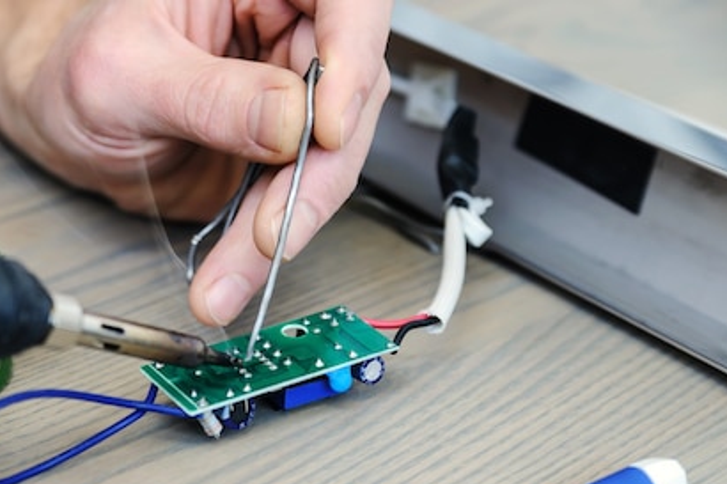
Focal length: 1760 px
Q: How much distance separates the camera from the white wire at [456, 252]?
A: 54.3 cm
